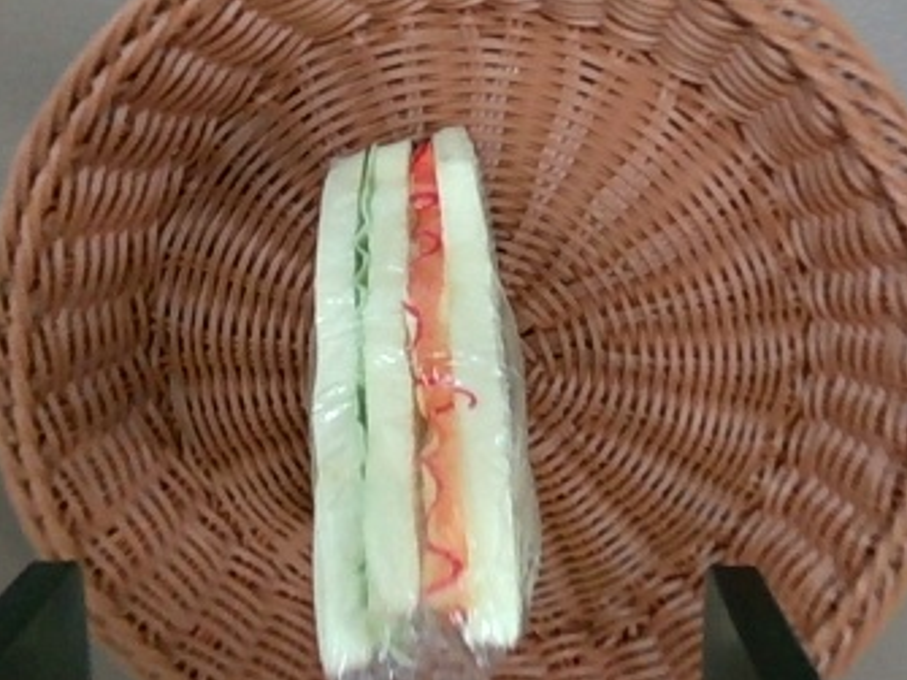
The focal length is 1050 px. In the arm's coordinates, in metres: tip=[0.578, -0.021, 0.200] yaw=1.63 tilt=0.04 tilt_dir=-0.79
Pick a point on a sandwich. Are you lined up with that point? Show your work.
Sandwich: at (412, 421)
Going straight down, the gripper lands at: (446, 361)
Offset right in the image ≈ -0.009 m
Offset up in the image ≈ -0.014 m
Image right, in the arm's axes = (cos(yaw), sin(yaw)) = (cos(1.63), sin(1.63)) = (-0.059, 0.998)
Image up, in the arm's axes = (-sin(yaw), cos(yaw)) = (-0.998, -0.059)
Move = offset right × image right + offset up × image up = -0.009 × (-0.059, 0.998) + (-0.014) × (-0.998, -0.059) = (0.015, -0.008) m
Target = tip + move = (0.578, -0.021) + (0.015, -0.008) = (0.593, -0.029) m
Distance to move = √(0.015² + (-0.008)²) = 0.017 m
Lined up (within 0.02 m)? 0.017 < 0.02, so yes
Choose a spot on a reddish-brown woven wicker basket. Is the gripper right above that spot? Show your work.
Reddish-brown woven wicker basket: at (743, 125)
Going straight down, the gripper lands at: (446, 361)
Offset right in the image ≈ 0.090 m
Offset up in the image ≈ 0.055 m
Image right, in the arm's axes = (cos(yaw), sin(yaw)) = (cos(1.63), sin(1.63)) = (-0.059, 0.998)
Image up, in the arm's axes = (-sin(yaw), cos(yaw)) = (-0.998, -0.059)
Move = offset right × image right + offset up × image up = 0.090 × (-0.059, 0.998) + 0.055 × (-0.998, -0.059) = (-0.060, 0.087) m
Target = tip + move = (0.578, -0.021) + (-0.060, 0.087) = (0.518, 0.066) m
Distance to move = √((-0.060)² + 0.087²) = 0.106 m
Lined up (within 0.02 m)? 0.106 ≥ 0.02, so no
